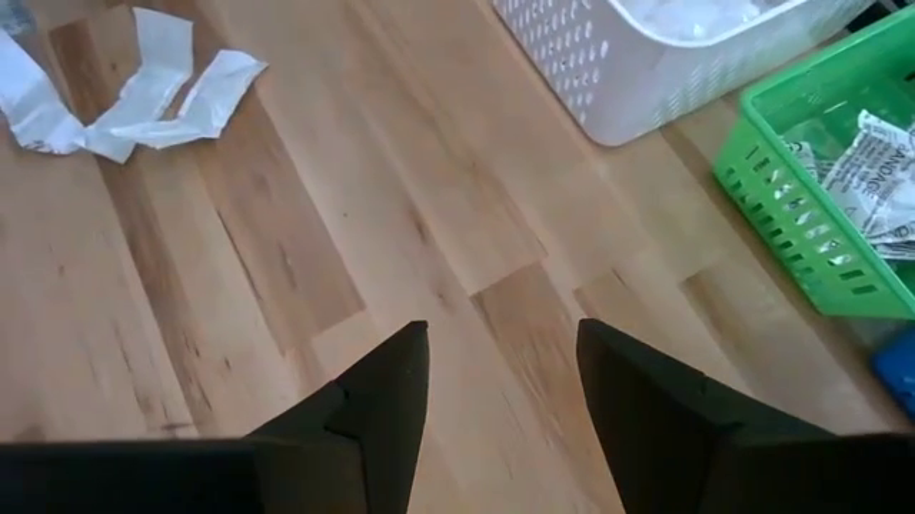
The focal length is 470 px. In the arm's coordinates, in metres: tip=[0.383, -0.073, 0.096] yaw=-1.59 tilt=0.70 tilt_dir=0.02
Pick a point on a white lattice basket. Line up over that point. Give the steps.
White lattice basket: pixel (631, 79)
Going straight down, the gripper lands at: (497, 377)
Gap right in the image ≈ 0.053 m
Gap up in the image ≈ 0.111 m
Image right, in the arm's axes = (cos(yaw), sin(yaw)) = (cos(-1.59), sin(-1.59)) = (-0.019, -1.000)
Image up, in the arm's axes = (-sin(yaw), cos(yaw)) = (1.000, -0.019)
Move = gap right · image right + gap up · image up = 0.053 · (-0.019, -1.000) + 0.111 · (1.000, -0.019) = (0.110, -0.055) m
Target = tip + move = (0.383, -0.073) + (0.110, -0.055) = (0.493, -0.128) m
Distance to move = √(0.110² + (-0.055)²) = 0.123 m
Lined up before the move (within 0.02 m)? 0.123 ≥ 0.02, so no
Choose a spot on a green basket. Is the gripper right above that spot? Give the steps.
Green basket: pixel (855, 77)
Going straight down, the gripper lands at: (497, 377)
Gap right in the image ≈ 0.181 m
Gap up in the image ≈ 0.146 m
Image right, in the arm's axes = (cos(yaw), sin(yaw)) = (cos(-1.59), sin(-1.59)) = (-0.019, -1.000)
Image up, in the arm's axes = (-sin(yaw), cos(yaw)) = (1.000, -0.019)
Move = gap right · image right + gap up · image up = 0.181 · (-0.019, -1.000) + 0.146 · (1.000, -0.019) = (0.143, -0.184) m
Target = tip + move = (0.383, -0.073) + (0.143, -0.184) = (0.526, -0.257) m
Distance to move = √(0.143² + (-0.184)²) = 0.233 m
Lined up (within 0.02 m)? 0.233 ≥ 0.02, so no
